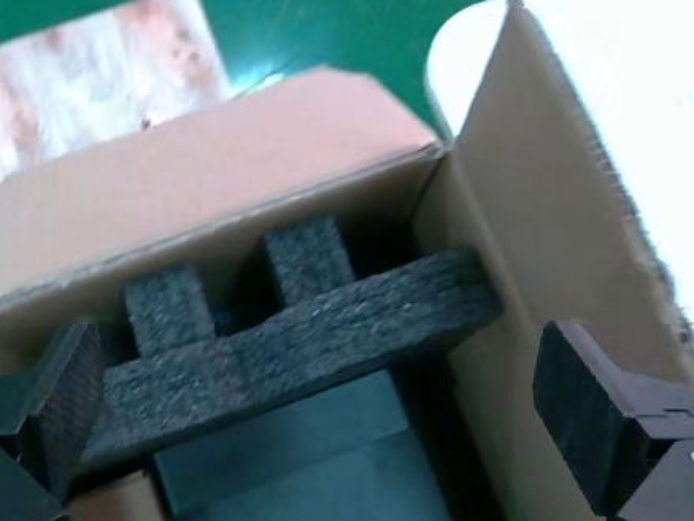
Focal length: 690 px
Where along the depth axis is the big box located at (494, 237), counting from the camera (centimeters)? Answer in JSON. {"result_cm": 33.5}
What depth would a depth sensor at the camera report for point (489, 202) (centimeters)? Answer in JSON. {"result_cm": 32.8}
